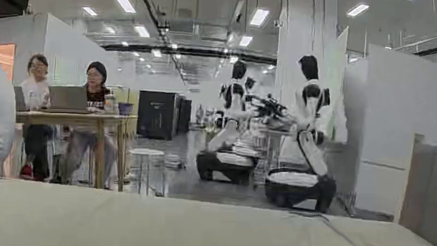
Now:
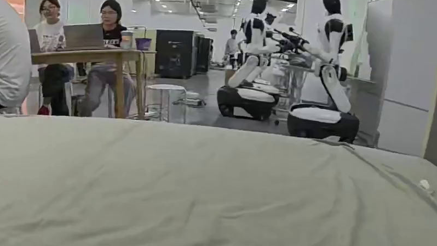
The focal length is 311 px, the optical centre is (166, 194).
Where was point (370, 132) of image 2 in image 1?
[347, 193]
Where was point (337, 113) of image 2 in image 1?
[314, 177]
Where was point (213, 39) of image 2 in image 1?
[194, 101]
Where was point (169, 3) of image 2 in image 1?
[153, 63]
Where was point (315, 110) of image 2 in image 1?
[293, 174]
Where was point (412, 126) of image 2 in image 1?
[388, 185]
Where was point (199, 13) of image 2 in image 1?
[182, 74]
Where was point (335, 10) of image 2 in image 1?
[313, 75]
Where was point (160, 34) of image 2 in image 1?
[143, 95]
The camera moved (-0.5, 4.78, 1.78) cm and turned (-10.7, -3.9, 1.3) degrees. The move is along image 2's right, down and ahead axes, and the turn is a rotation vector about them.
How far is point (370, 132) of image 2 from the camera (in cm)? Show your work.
Same point in image 1: (347, 193)
Lens distortion: too large to triangulate
Depth by eye ≈ 276.9 cm
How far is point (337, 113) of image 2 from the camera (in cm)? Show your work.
Same point in image 1: (314, 177)
Lens distortion: too large to triangulate
Depth by eye ≈ 262.8 cm
